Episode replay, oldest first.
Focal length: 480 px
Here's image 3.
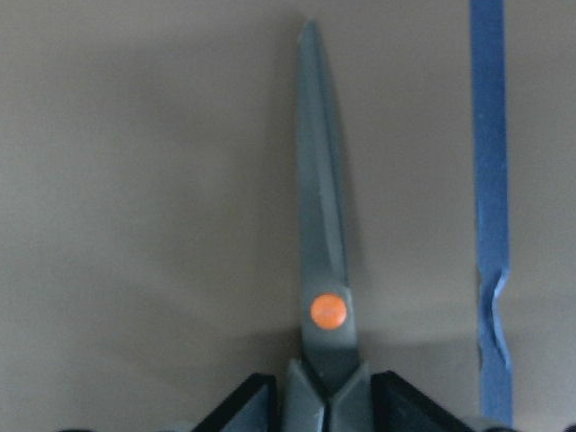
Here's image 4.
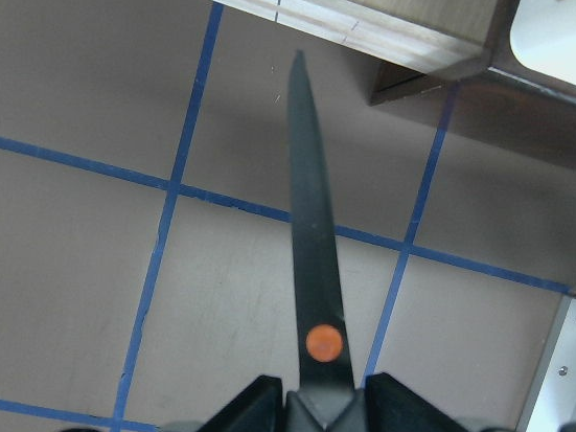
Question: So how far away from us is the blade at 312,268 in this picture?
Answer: 16.9cm

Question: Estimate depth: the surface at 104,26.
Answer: 42.2cm

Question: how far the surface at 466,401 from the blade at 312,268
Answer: 45.1cm

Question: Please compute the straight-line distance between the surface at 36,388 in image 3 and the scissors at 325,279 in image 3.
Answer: 9.4cm

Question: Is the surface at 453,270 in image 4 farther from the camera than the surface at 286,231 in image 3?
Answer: Yep

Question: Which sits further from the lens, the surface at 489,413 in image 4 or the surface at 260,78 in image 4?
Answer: The surface at 489,413 in image 4

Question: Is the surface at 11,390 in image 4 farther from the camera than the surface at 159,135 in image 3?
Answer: Yep

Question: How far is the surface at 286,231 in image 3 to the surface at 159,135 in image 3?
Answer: 4.7cm

